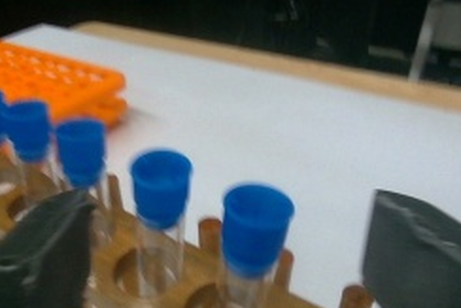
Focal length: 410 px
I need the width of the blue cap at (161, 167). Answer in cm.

1.4 centimetres, roughly.

